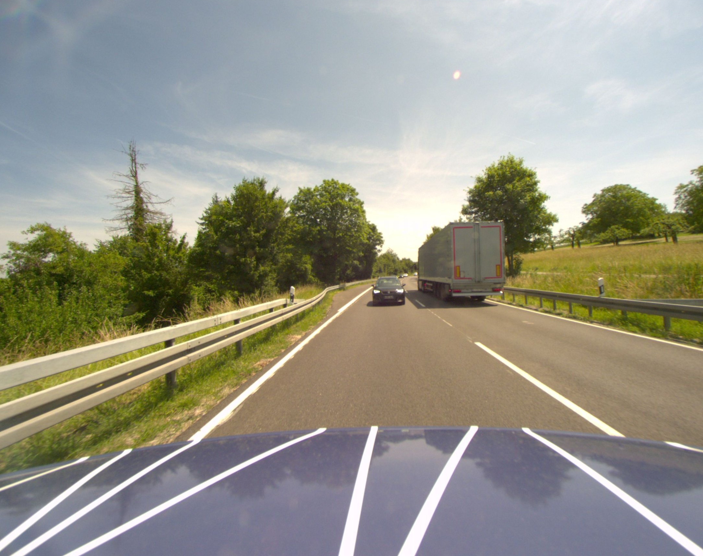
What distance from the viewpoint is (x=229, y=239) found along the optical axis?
57.5 feet

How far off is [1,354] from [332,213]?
3330cm

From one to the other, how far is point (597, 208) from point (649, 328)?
67345mm

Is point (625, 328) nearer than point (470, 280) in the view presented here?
Yes

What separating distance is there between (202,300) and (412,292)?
17395mm

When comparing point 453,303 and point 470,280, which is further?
point 453,303

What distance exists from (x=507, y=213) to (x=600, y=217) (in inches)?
1976

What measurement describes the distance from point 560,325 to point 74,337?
53.2 feet

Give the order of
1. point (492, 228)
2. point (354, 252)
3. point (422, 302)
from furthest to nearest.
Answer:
1. point (354, 252)
2. point (422, 302)
3. point (492, 228)

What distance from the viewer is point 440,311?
504 inches

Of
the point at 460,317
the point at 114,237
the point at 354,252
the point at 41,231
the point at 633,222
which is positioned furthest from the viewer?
the point at 633,222

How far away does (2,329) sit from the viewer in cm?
993

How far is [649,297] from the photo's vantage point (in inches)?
340

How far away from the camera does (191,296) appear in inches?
891

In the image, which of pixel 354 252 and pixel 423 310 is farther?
pixel 354 252

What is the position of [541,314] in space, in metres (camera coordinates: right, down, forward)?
(7.47, 1.43, 10.95)

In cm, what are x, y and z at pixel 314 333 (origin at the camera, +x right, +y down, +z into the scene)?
(-106, 166, 889)

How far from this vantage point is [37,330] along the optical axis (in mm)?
10005

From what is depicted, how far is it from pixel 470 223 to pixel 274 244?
12922mm

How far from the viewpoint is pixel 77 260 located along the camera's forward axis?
1343 cm

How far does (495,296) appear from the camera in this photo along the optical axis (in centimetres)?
1202

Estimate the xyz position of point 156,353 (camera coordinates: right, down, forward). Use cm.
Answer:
(-251, 98, 405)

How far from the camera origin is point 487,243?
11830mm
